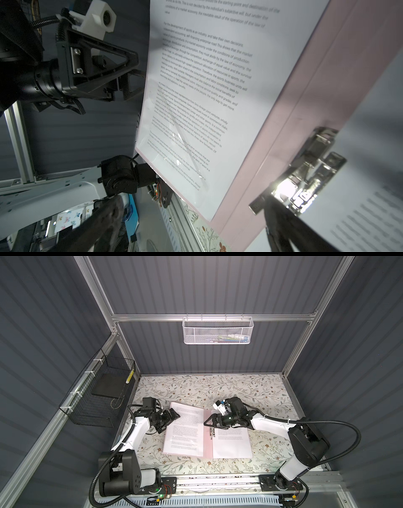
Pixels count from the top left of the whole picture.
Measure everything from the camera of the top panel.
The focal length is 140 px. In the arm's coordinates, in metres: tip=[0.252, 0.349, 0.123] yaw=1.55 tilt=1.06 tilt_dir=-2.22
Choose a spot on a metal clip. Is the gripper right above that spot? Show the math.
Metal clip: at (305, 174)
Where the gripper would land: (275, 174)
Offset right in the image ≈ 0.029 m
Offset up in the image ≈ 0.007 m
Image right, in the arm's axes = (cos(yaw), sin(yaw)) = (cos(1.55), sin(1.55)) = (0.021, 1.000)
Image up, in the arm's axes = (-sin(yaw), cos(yaw)) = (-1.000, 0.021)
Move = offset right × image right + offset up × image up = 0.029 × (0.021, 1.000) + 0.007 × (-1.000, 0.021) = (-0.006, 0.029) m
Goal = tip + move = (0.252, 0.349) + (-0.006, 0.029) = (0.246, 0.378) m
Distance to move = √((-0.006)² + 0.029²) = 0.030 m
Lined up (within 0.02 m)? 0.030 ≥ 0.02, so no
